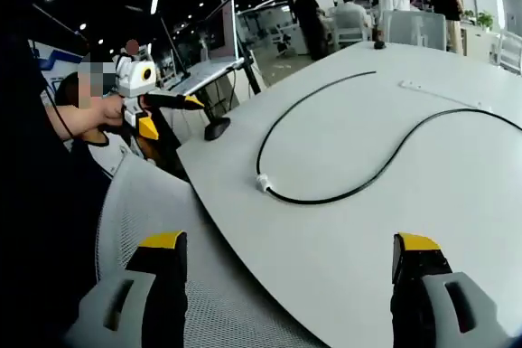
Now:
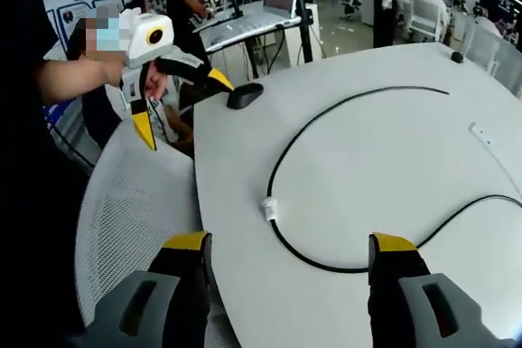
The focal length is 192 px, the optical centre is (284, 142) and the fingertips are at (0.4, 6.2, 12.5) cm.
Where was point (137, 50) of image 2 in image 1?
[135, 83]
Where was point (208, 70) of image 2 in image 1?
[183, 97]
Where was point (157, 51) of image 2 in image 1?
[147, 87]
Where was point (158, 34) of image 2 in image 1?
[148, 73]
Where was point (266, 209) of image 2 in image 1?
[261, 182]
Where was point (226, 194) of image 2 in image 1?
[225, 189]
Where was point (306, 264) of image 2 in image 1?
[305, 205]
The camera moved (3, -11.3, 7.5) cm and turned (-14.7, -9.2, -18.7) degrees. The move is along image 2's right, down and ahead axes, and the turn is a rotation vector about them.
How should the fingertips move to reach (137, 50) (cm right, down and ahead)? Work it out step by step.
In image 1: (135, 83)
Lens distortion: too large to triangulate
Depth by eye: about 16.5 cm
Right of the camera: about -18.3 cm
Down from the camera: about -11.6 cm
Offset = (right, down, depth) - fingertips = (-18.3, -11.6, 16.5) - (0.4, 6.2, 12.5) = (-18.7, -17.8, 4.0) cm
Between the fingers? no
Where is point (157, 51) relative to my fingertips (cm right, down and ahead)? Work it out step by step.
In image 1: (147, 87)
Lens distortion: significant, but it mostly cancels in the depth
Corrected for the turn = (147, 87) rotated by (14.7, 9.2, 18.7) degrees = (207, -3)
Shift in y = -3 - 51 = -54 px
Pixels from centre = -3 - 142 = -145 px
Depth = (focal length * move down - pixels from centre * move ahead) / shift = (192 * (-11.3) - (-145) * 7.5) / (-54) = (-2169.6 - (-1087.5)) / (-54) = -1082.1 / (-54) = 20.0 cm
Right of the camera: about -17.5 cm
Down from the camera: about -12.6 cm
Offset = (right, down, depth) - fingertips = (-17.5, -12.6, 20.0) - (0.4, 6.2, 12.5) = (-17.9, -18.8, 7.5) cm
Between the fingers? no
